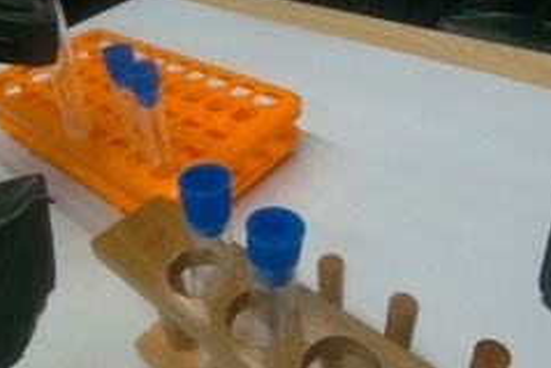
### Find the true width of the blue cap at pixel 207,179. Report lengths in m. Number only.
0.014

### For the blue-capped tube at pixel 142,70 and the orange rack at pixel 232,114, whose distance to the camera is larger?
orange rack

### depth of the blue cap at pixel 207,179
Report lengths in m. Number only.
0.155

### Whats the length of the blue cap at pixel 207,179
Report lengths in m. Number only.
0.022

